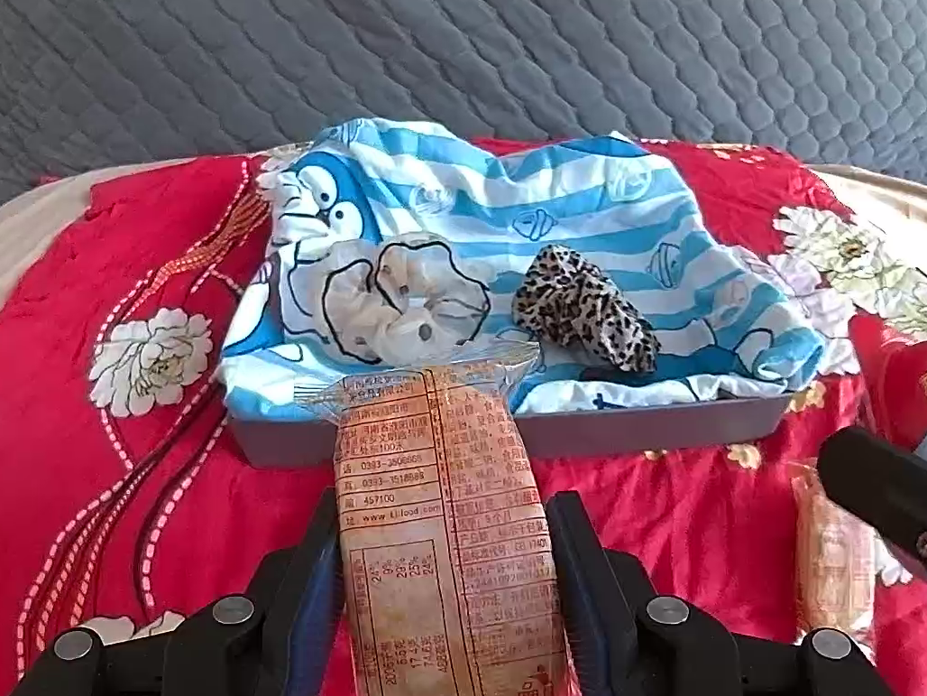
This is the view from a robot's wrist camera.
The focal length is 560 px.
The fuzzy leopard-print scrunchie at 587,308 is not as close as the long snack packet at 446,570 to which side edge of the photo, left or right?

left

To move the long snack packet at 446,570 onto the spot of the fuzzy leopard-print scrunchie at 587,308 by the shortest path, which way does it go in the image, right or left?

right

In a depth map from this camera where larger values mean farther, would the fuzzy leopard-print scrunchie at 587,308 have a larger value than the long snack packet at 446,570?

yes

